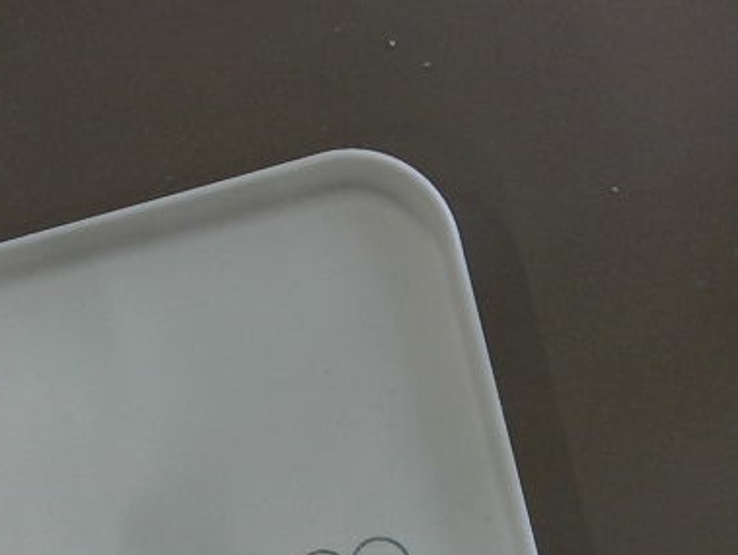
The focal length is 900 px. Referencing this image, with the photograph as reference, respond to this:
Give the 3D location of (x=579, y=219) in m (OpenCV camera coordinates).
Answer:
(0.064, -0.018, 0.280)

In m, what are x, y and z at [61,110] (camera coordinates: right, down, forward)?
(-0.105, -0.057, 0.303)

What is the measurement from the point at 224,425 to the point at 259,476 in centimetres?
2.0

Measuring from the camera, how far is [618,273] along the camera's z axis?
0.28 m

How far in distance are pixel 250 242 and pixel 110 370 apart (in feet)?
0.21

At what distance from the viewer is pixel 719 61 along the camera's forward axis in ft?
0.90

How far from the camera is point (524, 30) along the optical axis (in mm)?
283

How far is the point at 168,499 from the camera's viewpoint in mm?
296

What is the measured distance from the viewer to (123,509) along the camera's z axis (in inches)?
11.72

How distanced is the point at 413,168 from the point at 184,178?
0.08m

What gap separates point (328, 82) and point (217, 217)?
56mm

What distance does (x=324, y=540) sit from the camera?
0.946 ft

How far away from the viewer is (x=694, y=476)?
0.28 meters

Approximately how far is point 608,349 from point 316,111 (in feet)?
0.39

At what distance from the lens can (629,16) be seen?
10.97 inches

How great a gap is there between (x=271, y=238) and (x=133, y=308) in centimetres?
5.3

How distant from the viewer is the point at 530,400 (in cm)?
28.2

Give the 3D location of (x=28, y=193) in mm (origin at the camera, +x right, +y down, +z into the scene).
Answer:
(-117, -29, 305)

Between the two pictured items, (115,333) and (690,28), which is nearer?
(690,28)
